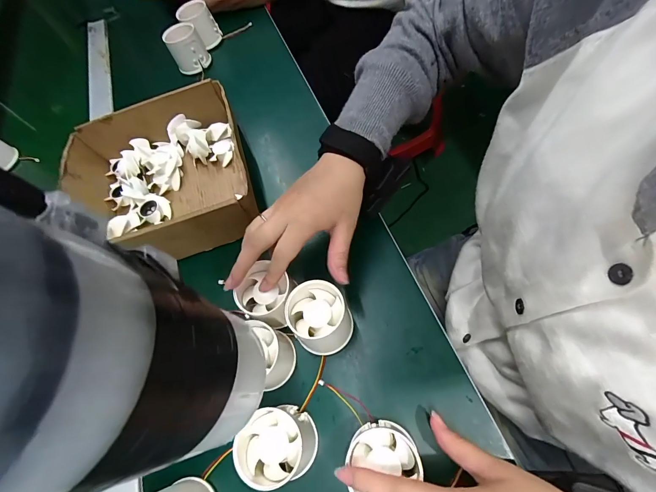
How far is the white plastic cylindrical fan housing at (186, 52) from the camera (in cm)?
52.8
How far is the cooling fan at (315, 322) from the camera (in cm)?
30.2
